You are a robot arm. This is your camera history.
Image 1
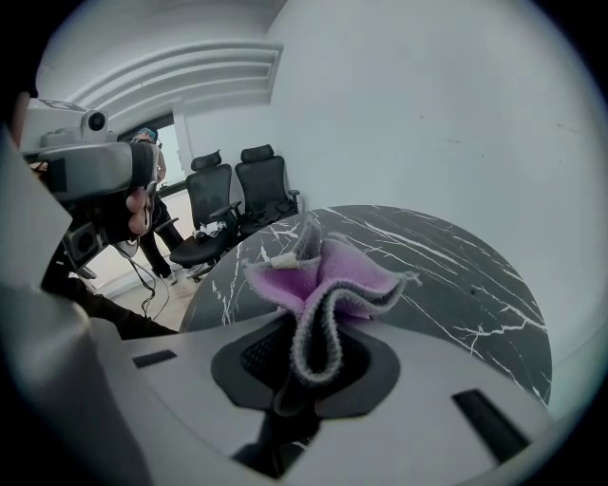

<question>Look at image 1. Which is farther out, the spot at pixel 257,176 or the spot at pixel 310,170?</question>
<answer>spot at pixel 257,176</answer>
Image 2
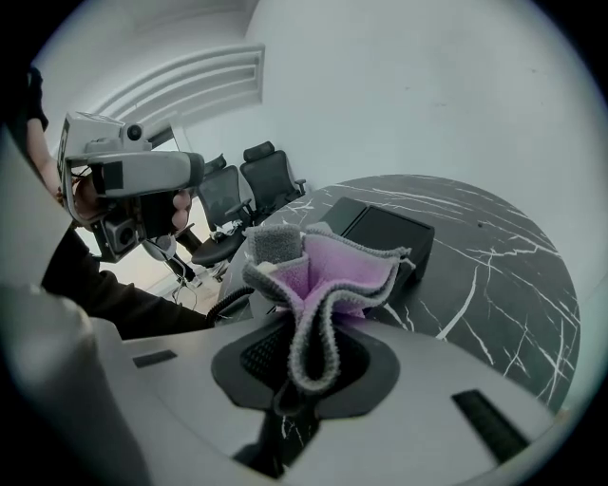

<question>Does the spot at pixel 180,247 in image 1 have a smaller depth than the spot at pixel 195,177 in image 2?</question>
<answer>No</answer>
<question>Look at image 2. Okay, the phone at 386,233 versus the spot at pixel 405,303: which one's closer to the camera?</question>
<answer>phone at 386,233</answer>
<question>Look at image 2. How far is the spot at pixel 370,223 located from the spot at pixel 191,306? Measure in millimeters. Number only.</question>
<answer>1829</answer>
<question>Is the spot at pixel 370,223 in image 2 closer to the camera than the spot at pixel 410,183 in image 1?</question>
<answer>Yes</answer>
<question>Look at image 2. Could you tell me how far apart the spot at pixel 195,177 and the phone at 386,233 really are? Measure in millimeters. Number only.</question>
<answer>154</answer>
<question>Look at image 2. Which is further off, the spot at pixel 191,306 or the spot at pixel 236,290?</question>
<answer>spot at pixel 191,306</answer>
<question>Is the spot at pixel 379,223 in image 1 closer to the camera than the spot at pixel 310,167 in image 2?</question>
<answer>Yes</answer>
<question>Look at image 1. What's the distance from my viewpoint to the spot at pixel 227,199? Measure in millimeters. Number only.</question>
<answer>1144</answer>
